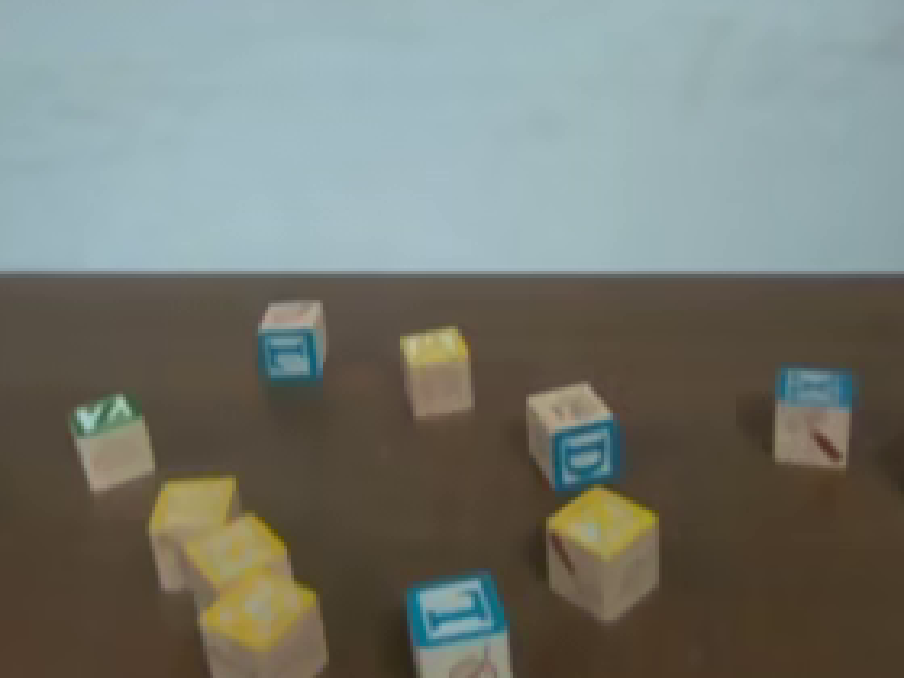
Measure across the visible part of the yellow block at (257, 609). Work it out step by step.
Physical size: about 2.7 cm
Opposite edges: (229, 638), (286, 581)
Size in pixels = sqrt((286 - 229)^2 + (638 - 581)^2) = 81 px
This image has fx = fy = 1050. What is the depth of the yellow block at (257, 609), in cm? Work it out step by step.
Distance = focal length * physical size / size in pixels = 1050 * 2.7 / 81 = 35.0 cm
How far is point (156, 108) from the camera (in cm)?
67.5
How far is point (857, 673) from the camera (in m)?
0.349
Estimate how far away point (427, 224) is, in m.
0.668
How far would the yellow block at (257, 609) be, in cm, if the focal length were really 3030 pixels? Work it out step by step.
Distance = focal length * physical size / size in pixels = 3030 * 2.7 / 81 = 101.0 cm
